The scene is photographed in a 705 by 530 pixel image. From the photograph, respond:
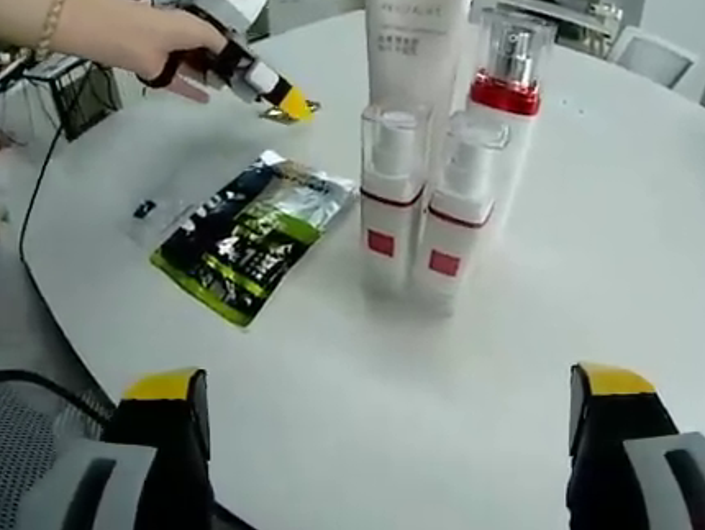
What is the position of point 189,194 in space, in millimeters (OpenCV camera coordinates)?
(-158, -62, 302)

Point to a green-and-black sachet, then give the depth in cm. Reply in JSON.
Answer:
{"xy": [238, 235], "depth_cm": 25.8}

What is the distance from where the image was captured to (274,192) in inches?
11.36

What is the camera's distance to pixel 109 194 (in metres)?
0.311

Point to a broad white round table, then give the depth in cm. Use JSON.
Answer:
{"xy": [656, 268], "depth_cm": 21.6}

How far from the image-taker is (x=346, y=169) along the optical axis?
31.7 cm

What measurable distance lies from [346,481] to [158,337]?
14.8cm

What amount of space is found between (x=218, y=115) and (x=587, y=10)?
396.2 centimetres

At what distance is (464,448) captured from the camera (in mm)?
156

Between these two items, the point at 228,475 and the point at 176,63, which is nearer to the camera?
the point at 228,475

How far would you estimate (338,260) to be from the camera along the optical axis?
0.244 meters

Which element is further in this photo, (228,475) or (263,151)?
(263,151)

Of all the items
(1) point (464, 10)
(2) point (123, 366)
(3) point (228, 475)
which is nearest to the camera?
(1) point (464, 10)

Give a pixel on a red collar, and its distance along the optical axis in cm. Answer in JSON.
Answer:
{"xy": [502, 86], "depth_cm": 14.2}

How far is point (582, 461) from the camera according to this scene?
0.212 feet

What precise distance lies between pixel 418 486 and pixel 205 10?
1.262 ft

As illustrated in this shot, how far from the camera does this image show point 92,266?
0.245 meters

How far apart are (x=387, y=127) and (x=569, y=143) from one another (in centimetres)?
34.4

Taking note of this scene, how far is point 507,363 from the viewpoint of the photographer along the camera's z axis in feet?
0.608

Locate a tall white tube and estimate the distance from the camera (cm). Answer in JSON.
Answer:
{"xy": [418, 30], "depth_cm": 14.2}

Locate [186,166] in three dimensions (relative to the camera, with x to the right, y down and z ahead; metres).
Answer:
(-0.183, -0.100, 0.335)
